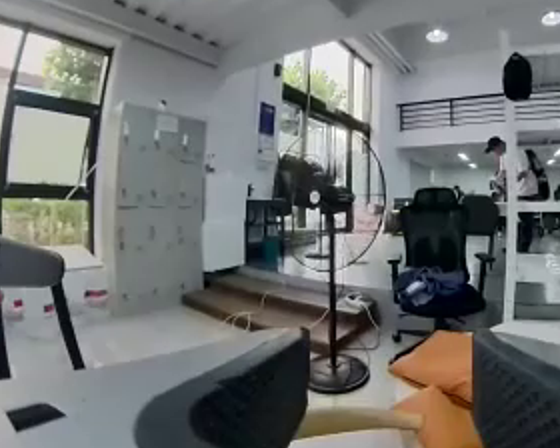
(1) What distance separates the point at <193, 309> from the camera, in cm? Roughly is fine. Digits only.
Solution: 320
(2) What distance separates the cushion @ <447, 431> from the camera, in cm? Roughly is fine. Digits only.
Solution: 83
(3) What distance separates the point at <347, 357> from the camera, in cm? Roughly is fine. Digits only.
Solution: 197
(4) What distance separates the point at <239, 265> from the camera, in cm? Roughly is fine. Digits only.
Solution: 380
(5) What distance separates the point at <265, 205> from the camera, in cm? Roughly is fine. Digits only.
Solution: 430
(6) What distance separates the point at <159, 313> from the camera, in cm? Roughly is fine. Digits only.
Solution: 308
